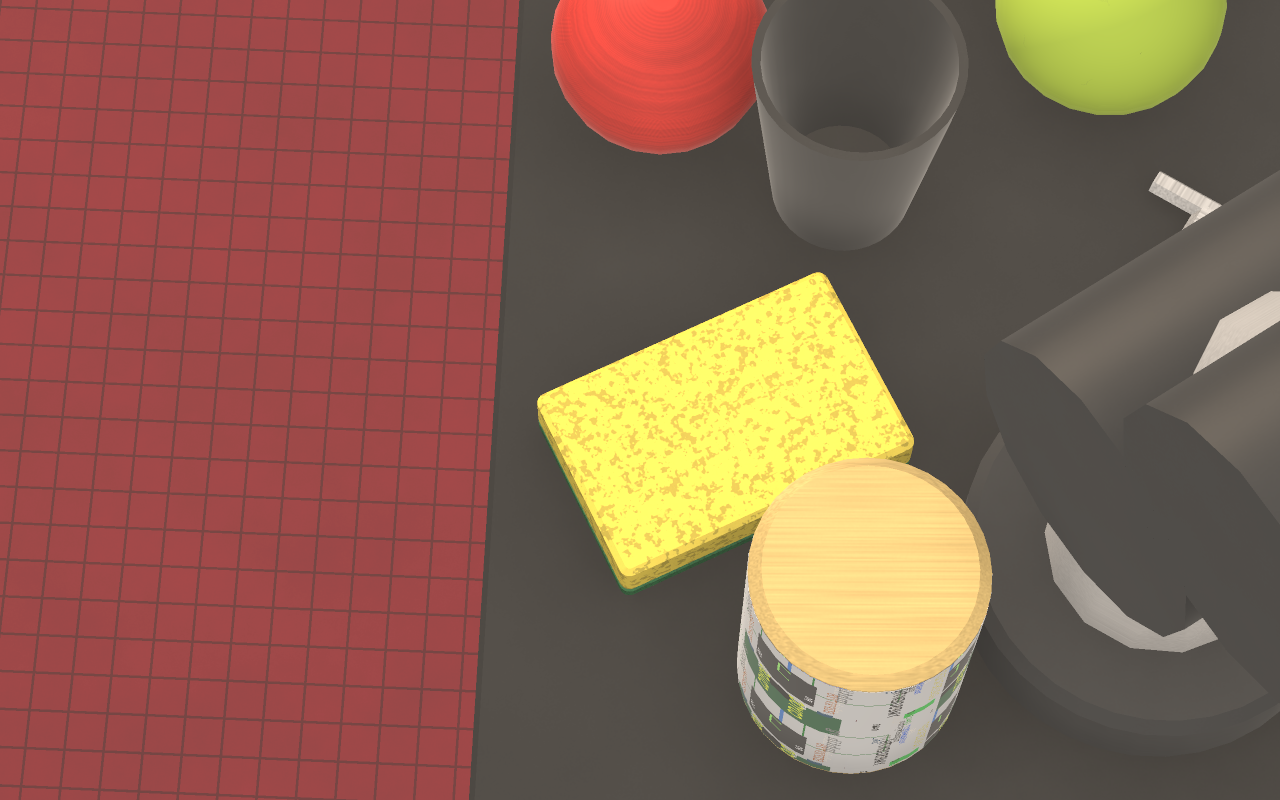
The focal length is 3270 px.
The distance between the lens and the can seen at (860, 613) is 979 mm.
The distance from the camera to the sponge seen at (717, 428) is 1090 mm.
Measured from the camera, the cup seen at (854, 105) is 1139 mm away.
